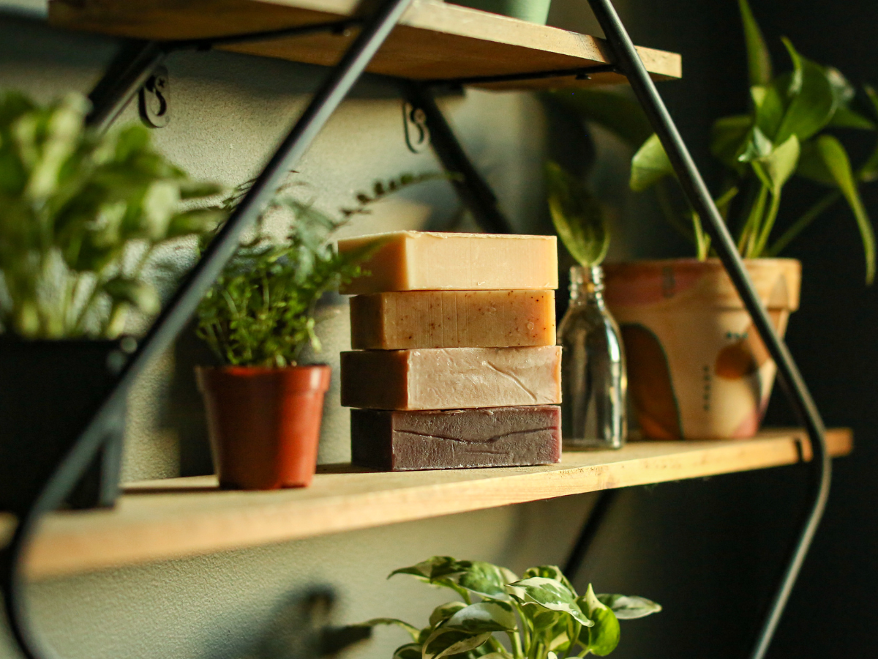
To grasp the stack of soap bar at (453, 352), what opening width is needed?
8.9 centimeters
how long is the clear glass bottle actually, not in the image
8.6 centimeters
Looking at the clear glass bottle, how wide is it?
3.0 centimeters
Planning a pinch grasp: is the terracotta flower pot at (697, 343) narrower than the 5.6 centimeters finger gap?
no
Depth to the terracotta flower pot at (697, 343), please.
70.6 centimeters
